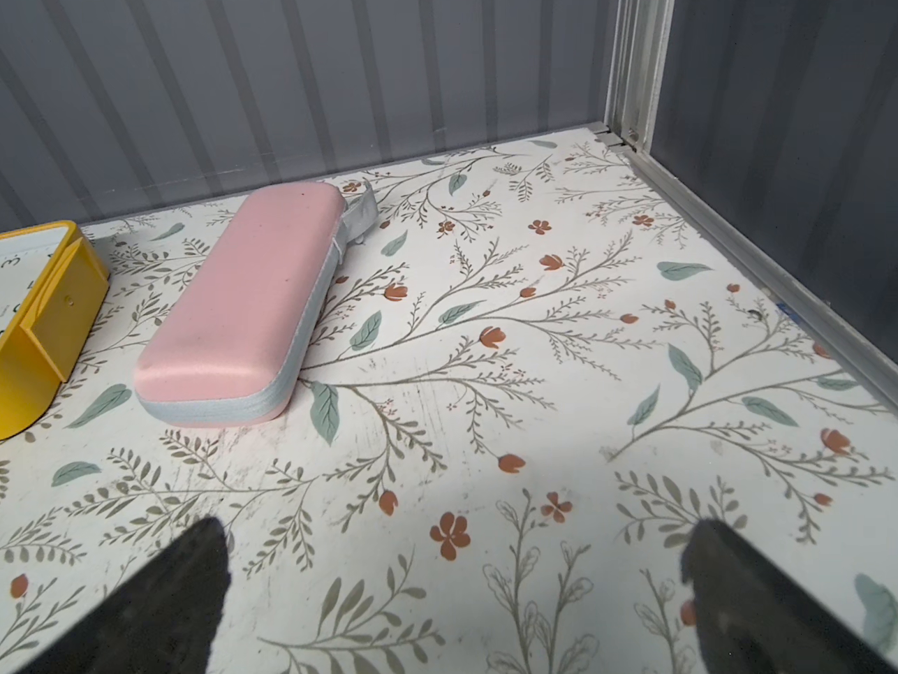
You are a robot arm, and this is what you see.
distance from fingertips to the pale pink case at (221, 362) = 17.3 cm
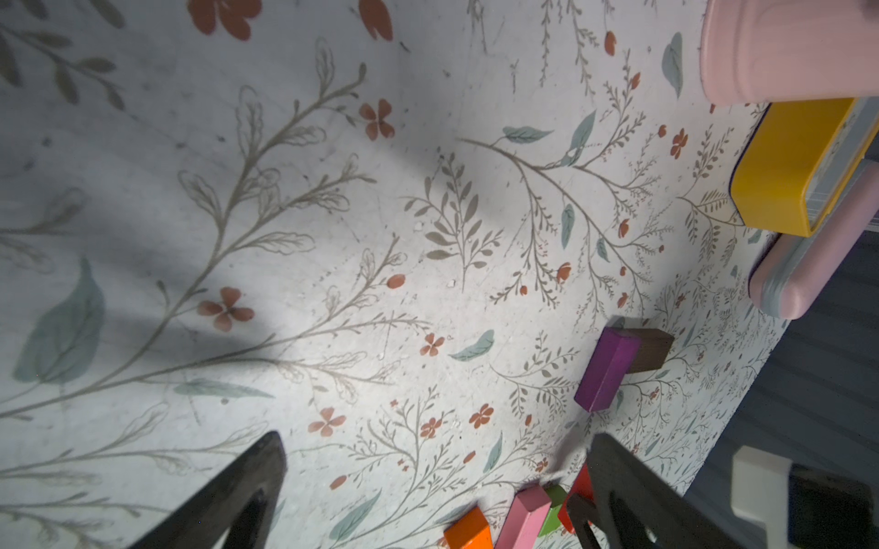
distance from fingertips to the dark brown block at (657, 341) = 22.4 cm
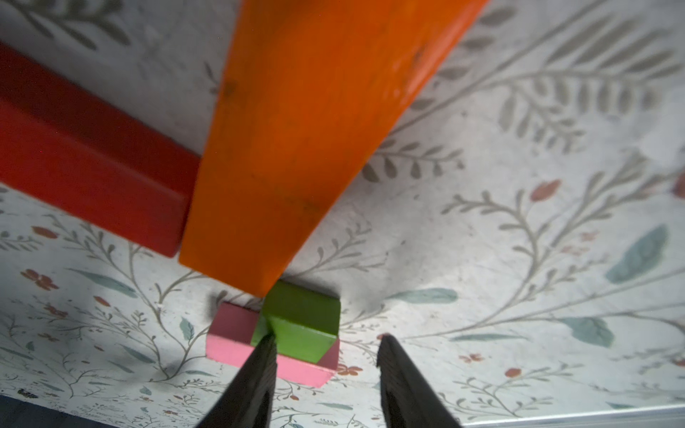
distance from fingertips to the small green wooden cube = 1.9 cm
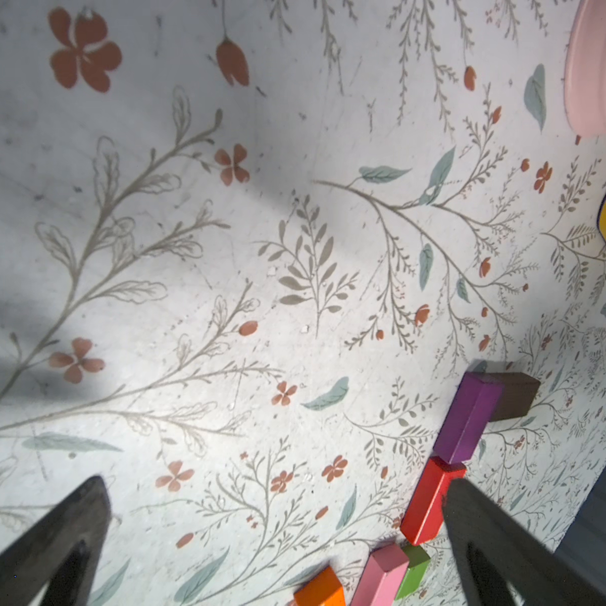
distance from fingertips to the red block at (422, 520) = 20.0 cm
